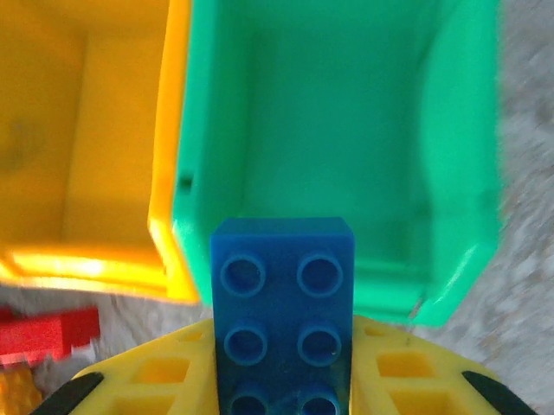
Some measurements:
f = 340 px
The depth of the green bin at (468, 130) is 130 millimeters.
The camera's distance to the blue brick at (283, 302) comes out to 73 millimeters.
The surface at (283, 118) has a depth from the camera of 207 millimeters.
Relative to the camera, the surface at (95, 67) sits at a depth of 224 millimeters.
